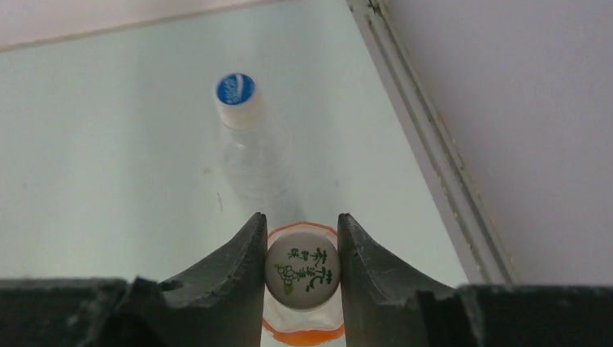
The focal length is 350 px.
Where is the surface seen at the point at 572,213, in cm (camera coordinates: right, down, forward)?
(25.2, 3.8, 32.9)

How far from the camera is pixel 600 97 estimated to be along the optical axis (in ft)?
0.922

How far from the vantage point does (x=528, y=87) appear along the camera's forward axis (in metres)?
0.347

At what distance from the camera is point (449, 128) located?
473 mm

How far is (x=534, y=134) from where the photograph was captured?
352 mm

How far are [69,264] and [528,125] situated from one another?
51.1 centimetres

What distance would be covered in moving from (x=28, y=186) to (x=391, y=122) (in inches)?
18.08

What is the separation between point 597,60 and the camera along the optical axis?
0.908ft

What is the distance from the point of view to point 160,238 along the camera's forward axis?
39.2cm

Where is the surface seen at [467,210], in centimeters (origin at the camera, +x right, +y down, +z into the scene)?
(19.4, 4.4, 42.1)

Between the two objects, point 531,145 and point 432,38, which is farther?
point 432,38

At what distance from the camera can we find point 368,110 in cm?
47.1

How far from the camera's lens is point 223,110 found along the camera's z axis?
0.710 ft

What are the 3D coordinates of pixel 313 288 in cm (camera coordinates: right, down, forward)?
(0.2, 3.8, 11.5)

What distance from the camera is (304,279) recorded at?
116mm

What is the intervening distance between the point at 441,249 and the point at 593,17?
0.247m

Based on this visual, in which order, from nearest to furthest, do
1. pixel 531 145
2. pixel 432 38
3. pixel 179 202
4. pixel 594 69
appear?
pixel 594 69
pixel 531 145
pixel 179 202
pixel 432 38

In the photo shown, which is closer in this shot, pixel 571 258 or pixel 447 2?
pixel 571 258

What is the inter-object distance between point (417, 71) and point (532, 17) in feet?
0.686

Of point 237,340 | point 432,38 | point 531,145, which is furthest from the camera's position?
point 432,38

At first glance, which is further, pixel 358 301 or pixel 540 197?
pixel 540 197

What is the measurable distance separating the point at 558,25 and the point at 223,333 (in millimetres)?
367

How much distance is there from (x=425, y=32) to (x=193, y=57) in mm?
336
